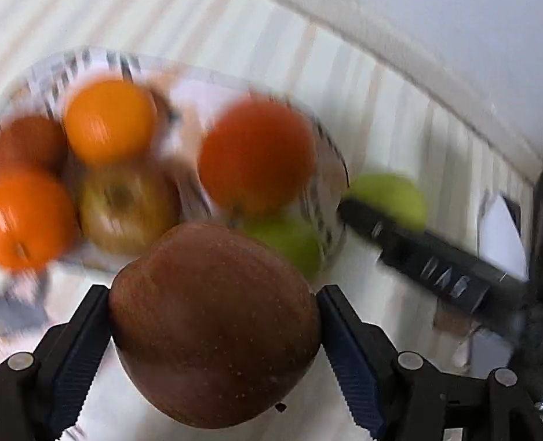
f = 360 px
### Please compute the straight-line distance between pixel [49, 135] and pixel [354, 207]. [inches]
Looks like 7.6 inches.

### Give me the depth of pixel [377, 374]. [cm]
I'd estimate 7.3 centimeters.

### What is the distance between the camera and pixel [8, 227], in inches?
I'd estimate 5.8 inches.

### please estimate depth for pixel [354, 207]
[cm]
21.6 centimeters.

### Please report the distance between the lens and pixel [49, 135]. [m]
Roughly 0.181 meters from the viewpoint.

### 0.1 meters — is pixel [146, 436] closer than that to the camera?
Nope.

